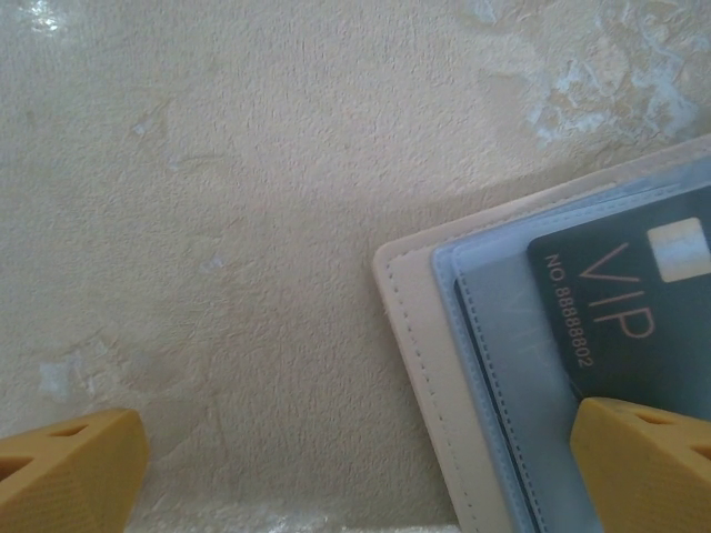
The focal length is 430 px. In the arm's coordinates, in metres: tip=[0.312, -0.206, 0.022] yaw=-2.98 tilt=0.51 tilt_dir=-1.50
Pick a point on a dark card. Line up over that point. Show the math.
Dark card: pixel (623, 280)
Where the gripper would land: (353, 411)
Offset right in the picture: about 0.055 m
Offset up in the picture: about 0.031 m
Picture right, in the arm's axes = (cos(yaw), sin(yaw)) = (cos(-2.98), sin(-2.98)) = (-0.987, -0.161)
Picture up, in the arm's axes = (-sin(yaw), cos(yaw)) = (0.161, -0.987)
Move = offset right * picture right + offset up * picture up = 0.055 * (-0.987, -0.161) + 0.031 * (0.161, -0.987) = (-0.049, -0.039) m
Goal = tip + move = (0.312, -0.206) + (-0.049, -0.039) = (0.263, -0.245) m
Length of the move = sqrt((-0.049)^2 + (-0.039)^2) = 0.063 m
Lined up before the move (within 0.02 m)? 0.063 >= 0.02, so no
